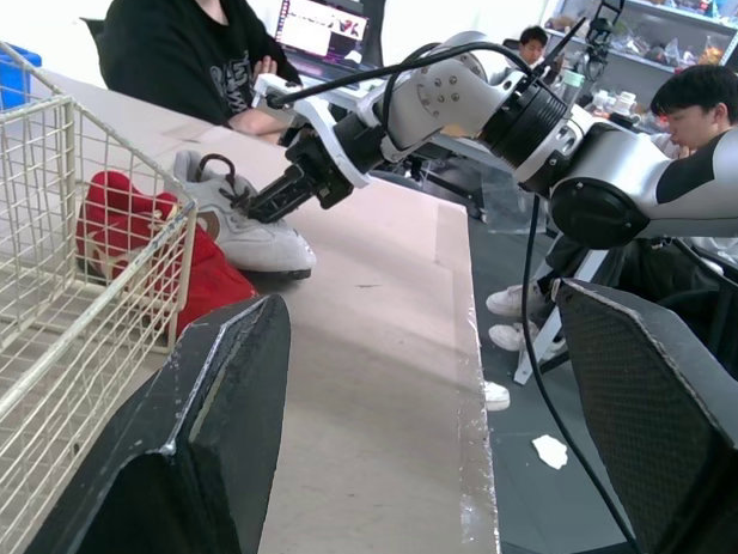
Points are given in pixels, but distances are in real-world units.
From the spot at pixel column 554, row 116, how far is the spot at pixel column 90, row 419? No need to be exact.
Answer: 33 cm
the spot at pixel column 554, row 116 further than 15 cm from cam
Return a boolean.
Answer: True
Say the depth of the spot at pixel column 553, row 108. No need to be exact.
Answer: 32 cm
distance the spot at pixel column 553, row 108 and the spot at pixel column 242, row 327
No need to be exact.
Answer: 31 cm
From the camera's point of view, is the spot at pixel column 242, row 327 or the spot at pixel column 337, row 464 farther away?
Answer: The spot at pixel column 337, row 464
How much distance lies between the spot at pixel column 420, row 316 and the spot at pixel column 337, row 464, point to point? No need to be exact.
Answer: 18 cm
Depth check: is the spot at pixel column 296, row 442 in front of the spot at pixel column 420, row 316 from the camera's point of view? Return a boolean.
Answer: True
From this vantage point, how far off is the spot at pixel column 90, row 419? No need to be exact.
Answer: 23 cm
